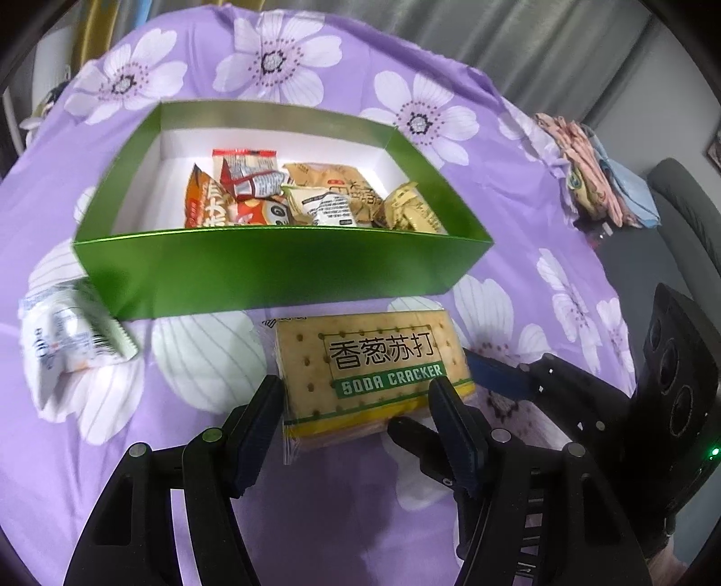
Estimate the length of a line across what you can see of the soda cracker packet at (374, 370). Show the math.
True size ~ 5.7 cm
Edge pixels: (370, 313), (380, 431)
Apparent size = sqrt((380 - 370)**2 + (431 - 313)**2) = 118 px
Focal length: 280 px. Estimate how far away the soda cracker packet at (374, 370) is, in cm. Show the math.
Depth = focal length * true size / apparent size = 280 * 5.7 / 118 = 13.5 cm
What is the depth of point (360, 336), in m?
0.129
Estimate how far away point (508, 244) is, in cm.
35.9
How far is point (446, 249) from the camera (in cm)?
17.9
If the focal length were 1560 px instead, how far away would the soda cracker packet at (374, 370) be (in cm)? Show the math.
Depth = focal length * true size / apparent size = 1560 * 5.7 / 118 = 75.4 cm
